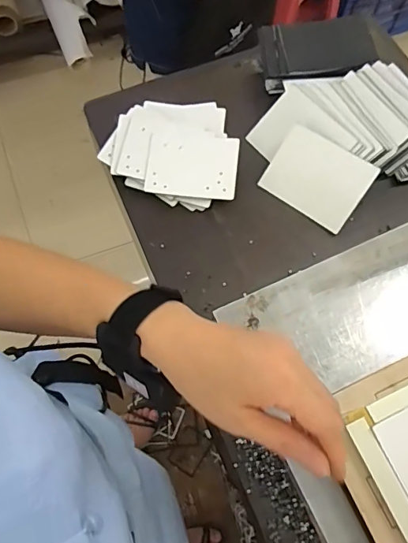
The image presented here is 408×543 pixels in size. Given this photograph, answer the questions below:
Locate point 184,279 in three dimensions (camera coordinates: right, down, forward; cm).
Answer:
(-2.1, 0.8, 49.5)

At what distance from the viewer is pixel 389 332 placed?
1.473 feet

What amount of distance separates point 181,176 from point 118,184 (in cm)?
7.4

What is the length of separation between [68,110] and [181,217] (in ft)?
4.516

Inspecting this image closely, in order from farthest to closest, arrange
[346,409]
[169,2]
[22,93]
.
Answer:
1. [22,93]
2. [169,2]
3. [346,409]

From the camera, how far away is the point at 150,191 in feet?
1.703

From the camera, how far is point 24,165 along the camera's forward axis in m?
1.709

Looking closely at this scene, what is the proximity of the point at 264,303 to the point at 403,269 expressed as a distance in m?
0.148

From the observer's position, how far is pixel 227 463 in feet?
4.125

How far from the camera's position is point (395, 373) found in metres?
0.420

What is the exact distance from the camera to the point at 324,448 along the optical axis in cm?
28.3

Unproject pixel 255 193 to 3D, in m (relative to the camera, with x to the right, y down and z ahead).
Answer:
(0.060, -0.091, 0.539)

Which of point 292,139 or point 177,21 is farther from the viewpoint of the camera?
point 177,21

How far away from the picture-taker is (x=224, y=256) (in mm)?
511

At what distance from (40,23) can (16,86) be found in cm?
24.8

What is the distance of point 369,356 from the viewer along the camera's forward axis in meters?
0.442

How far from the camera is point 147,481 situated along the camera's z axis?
1.508 feet

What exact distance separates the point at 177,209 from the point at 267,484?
29.7cm

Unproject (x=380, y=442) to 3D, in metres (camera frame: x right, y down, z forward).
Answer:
(0.146, 0.141, 0.386)

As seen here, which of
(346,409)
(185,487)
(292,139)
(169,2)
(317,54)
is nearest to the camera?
(346,409)

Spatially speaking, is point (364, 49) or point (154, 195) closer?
point (154, 195)

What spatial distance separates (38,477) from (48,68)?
179.4 centimetres

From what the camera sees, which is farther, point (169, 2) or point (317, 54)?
point (169, 2)
